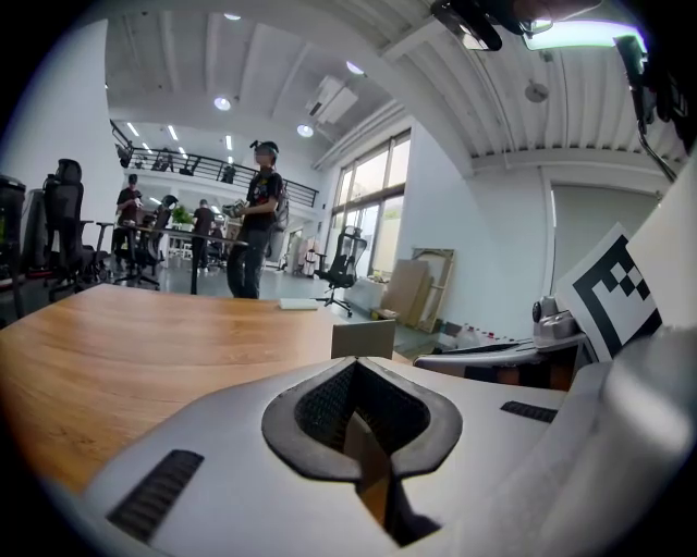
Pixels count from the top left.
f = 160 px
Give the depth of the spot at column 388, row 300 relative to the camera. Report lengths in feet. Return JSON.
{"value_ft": 8.7}

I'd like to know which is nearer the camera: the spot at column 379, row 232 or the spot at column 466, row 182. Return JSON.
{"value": "spot at column 466, row 182"}

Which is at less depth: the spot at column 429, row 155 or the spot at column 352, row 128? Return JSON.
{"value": "spot at column 429, row 155"}

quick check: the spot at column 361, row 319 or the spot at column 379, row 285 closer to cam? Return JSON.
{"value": "spot at column 361, row 319"}

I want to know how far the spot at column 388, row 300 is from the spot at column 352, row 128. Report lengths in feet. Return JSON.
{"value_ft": 17.6}

